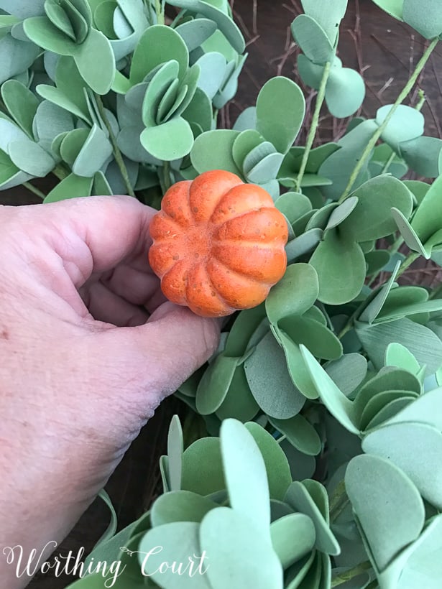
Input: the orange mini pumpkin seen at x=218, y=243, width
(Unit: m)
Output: 0.050 m
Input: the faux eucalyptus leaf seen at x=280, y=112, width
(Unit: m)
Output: 0.019 m
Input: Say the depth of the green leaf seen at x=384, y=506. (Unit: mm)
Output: 224 mm
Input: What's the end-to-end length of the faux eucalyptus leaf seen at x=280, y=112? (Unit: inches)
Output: 1.2 in
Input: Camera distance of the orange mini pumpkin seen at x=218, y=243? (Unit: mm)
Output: 281 mm
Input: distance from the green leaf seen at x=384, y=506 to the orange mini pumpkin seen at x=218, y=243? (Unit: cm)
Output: 10.9 cm
